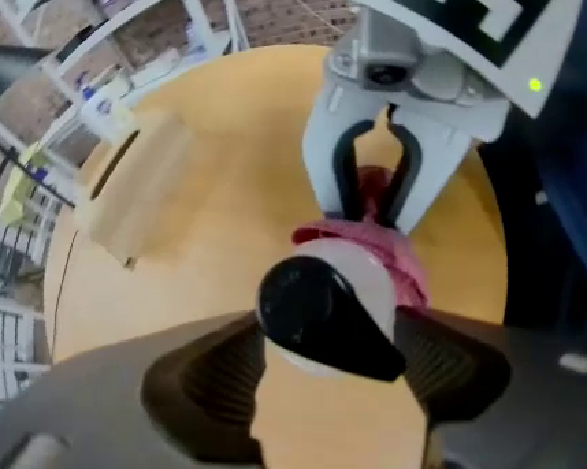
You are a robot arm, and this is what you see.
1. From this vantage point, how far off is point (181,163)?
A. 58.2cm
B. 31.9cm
B
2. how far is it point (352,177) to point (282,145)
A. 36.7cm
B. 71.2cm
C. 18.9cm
C
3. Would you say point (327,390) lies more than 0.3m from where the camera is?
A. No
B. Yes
A
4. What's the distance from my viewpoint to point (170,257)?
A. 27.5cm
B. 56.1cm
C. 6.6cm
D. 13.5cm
A
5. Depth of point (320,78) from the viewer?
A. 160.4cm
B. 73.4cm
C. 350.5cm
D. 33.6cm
D
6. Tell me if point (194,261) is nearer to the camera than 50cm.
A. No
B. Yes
B
